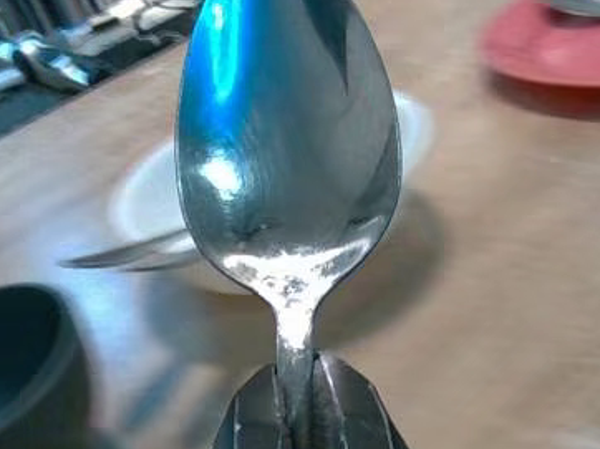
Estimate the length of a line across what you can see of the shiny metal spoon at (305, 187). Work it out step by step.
True span ≈ 4.2 cm
Endpoints: (179, 194), (398, 182)
Span in the image = √((398 − 179)² + (194 − 182)²) = 219 px
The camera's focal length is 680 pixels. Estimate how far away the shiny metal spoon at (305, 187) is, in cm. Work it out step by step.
Depth = focal length × true span / span in the image = 680 × 4.2 / 219 = 13.0 cm
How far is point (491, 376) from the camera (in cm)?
23.1
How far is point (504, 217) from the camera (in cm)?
30.0
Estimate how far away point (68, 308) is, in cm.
24.8
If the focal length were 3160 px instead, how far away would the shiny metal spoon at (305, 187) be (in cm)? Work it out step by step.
Depth = focal length × true span / span in the image = 3160 × 4.2 / 219 = 60.6 cm
